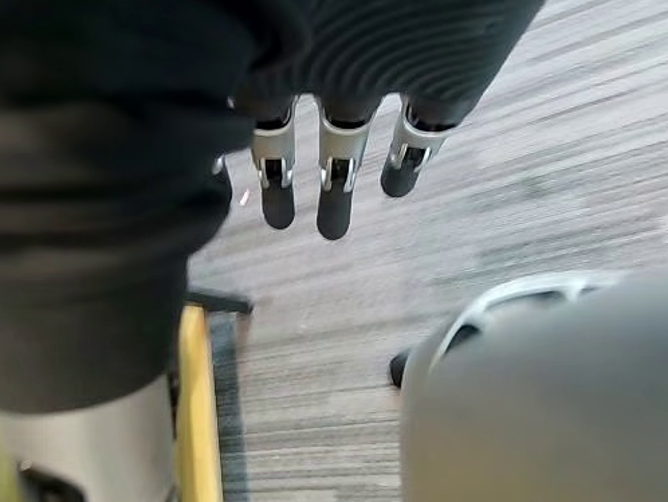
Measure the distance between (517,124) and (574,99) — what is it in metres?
0.07

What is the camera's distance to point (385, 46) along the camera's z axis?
62 mm

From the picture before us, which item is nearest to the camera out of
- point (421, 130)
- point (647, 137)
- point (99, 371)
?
point (99, 371)

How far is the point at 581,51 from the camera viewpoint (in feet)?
1.79

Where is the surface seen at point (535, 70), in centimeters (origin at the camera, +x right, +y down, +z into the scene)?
(27.0, -24.4, 56.1)

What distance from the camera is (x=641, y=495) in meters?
0.11

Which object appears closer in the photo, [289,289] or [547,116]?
[547,116]

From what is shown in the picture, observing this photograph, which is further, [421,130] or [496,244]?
[496,244]

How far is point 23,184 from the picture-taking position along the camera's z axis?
1.55 inches

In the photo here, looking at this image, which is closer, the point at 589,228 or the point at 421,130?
the point at 421,130

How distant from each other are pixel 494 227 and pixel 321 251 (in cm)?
24.3

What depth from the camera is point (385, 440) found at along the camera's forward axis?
0.55m

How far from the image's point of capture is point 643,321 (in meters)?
0.14

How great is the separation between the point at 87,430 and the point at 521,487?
123mm

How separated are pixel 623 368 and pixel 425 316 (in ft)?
1.40

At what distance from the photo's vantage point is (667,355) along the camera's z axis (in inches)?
5.19

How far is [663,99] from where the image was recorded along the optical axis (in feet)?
1.66

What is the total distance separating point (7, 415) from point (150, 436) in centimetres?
2.1

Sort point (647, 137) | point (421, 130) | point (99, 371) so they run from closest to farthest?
1. point (99, 371)
2. point (421, 130)
3. point (647, 137)

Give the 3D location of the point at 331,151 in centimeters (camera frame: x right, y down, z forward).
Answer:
(-0.1, -3.3, 13.2)

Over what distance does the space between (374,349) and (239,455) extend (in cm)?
26.8

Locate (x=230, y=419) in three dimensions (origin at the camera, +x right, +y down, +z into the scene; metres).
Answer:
(-0.163, 0.263, 0.628)

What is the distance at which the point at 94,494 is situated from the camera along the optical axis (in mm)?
60
